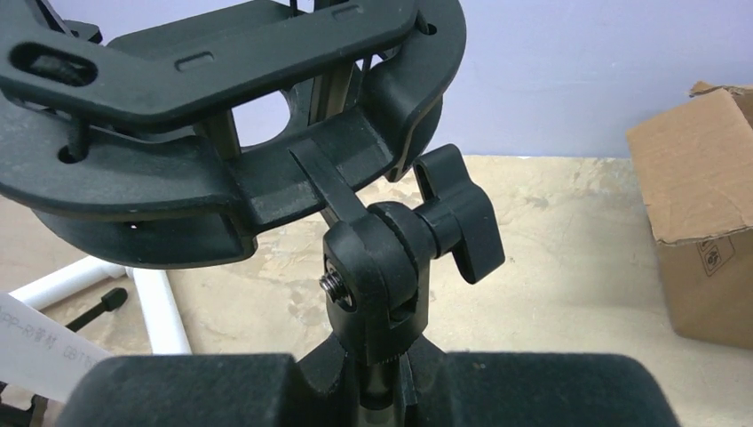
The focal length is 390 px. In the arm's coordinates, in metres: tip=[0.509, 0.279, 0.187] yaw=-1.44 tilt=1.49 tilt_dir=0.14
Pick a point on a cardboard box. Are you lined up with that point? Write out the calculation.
Cardboard box: pixel (691, 144)
Going straight down, the gripper lands at: (377, 313)
Error right in the image ≈ 0.205 m
Error up in the image ≈ 0.133 m
Image right, in the arm's axes = (cos(yaw), sin(yaw)) = (cos(-1.44), sin(-1.44)) = (0.130, -0.991)
Image up, in the arm's axes = (-sin(yaw), cos(yaw)) = (0.991, 0.130)
Move = error right × image right + error up × image up = 0.205 × (0.130, -0.991) + 0.133 × (0.991, 0.130) = (0.158, -0.186) m
Target = tip + move = (0.509, 0.279) + (0.158, -0.186) = (0.667, 0.093) m
Length of the move = √(0.158² + (-0.186)²) = 0.244 m
Lined up (within 0.02 m)? 0.244 ≥ 0.02, so no
